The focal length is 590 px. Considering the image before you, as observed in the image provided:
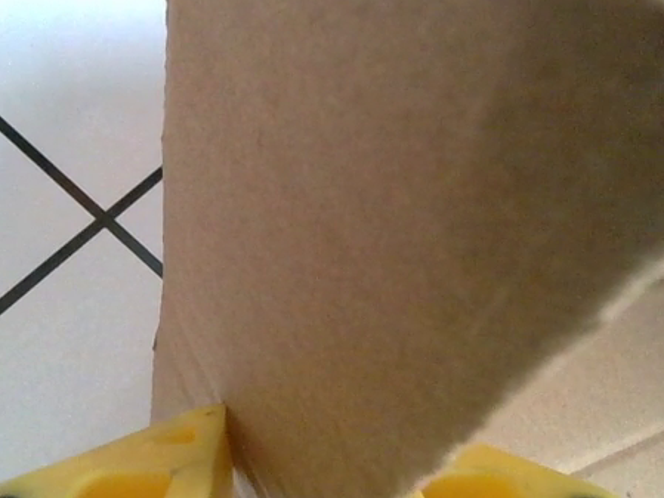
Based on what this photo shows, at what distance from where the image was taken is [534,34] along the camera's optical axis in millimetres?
41

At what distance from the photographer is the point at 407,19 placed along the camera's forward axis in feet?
0.154

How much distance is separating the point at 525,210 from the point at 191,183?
5.4 centimetres

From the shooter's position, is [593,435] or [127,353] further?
[593,435]

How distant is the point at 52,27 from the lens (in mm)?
204

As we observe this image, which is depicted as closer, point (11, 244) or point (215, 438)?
point (215, 438)

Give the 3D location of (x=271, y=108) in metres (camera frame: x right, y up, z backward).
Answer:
(-0.007, 0.015, -0.063)

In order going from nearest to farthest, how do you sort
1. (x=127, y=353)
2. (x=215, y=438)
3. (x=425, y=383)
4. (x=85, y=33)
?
(x=425, y=383) → (x=215, y=438) → (x=127, y=353) → (x=85, y=33)

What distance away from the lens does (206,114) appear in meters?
0.076

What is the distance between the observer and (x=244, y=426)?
0.090m

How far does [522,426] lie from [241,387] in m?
0.145

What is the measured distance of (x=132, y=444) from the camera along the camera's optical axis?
0.077 m

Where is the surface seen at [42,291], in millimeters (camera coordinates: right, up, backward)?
(-86, -13, -168)

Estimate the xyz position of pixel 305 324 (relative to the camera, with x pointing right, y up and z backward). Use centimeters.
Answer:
(-0.3, -0.9, -7.0)

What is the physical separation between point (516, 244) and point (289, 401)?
0.137 ft

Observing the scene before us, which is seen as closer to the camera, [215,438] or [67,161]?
[215,438]

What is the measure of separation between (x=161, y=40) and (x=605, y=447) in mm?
219

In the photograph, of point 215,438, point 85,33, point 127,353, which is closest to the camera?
point 215,438

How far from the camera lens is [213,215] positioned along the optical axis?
0.082 meters

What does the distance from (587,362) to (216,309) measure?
0.586 feet

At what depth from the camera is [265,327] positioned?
0.253 ft

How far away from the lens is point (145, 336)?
17.3cm
